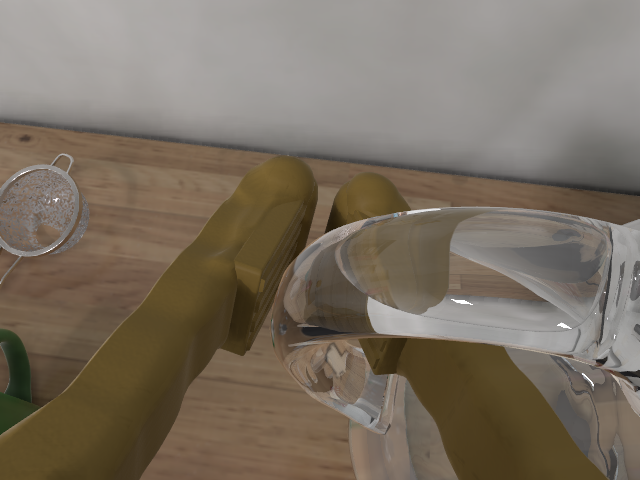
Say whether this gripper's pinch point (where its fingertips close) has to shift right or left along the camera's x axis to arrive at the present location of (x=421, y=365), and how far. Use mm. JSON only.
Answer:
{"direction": "right", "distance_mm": 19}

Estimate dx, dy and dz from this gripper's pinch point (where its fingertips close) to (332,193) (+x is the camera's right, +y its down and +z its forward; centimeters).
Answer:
(1.1, -3.2, 32.5)

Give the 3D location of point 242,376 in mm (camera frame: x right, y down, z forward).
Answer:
(-56, 98, 398)

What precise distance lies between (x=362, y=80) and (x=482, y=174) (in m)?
0.148

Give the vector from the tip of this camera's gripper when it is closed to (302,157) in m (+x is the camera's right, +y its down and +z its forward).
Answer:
(-0.014, -0.065, 0.340)

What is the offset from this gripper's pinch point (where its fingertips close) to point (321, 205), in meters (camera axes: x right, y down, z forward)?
(0.002, -0.022, 0.320)

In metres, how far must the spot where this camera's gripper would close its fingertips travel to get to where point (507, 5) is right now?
0.239

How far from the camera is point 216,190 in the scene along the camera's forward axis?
462 mm

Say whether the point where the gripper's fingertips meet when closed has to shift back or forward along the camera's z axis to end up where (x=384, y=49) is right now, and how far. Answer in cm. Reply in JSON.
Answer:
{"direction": "forward", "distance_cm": 21.7}

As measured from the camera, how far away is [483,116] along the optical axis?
39.9 centimetres

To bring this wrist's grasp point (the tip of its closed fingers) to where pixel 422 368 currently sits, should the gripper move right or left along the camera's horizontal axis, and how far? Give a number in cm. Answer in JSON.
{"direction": "right", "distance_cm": 1.9}

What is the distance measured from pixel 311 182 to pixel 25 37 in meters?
0.363

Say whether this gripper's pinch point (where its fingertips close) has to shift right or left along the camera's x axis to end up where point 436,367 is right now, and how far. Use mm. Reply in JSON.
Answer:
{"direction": "right", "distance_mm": 21}

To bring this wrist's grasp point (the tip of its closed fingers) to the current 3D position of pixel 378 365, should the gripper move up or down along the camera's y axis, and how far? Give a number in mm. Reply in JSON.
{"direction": "down", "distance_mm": 31}

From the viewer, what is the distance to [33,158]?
0.475 meters

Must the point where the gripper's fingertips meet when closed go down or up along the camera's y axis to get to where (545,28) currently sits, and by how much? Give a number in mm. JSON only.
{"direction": "up", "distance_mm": 116}

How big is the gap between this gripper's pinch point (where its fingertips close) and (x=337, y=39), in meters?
0.247

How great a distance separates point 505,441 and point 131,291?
38.5 cm

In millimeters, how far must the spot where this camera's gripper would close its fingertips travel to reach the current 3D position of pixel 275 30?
251

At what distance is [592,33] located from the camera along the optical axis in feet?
1.047
